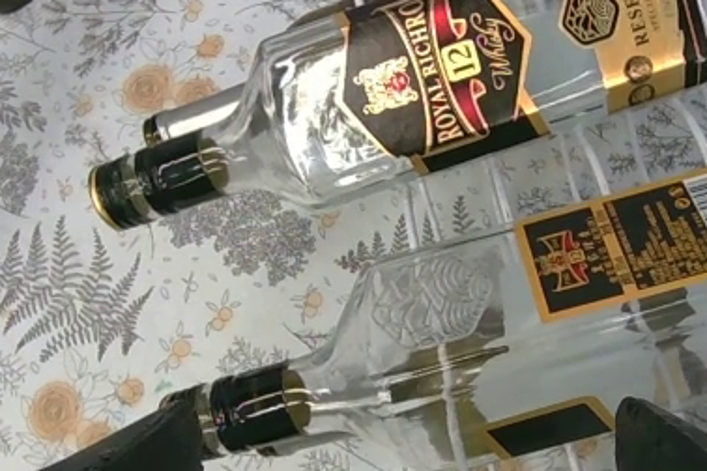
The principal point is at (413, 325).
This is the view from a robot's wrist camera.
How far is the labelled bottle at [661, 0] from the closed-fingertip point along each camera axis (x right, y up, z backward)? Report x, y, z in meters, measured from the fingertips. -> 0.086, 0.129, -0.097
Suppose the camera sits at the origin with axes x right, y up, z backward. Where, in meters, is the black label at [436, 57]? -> 0.008, 0.094, -0.256
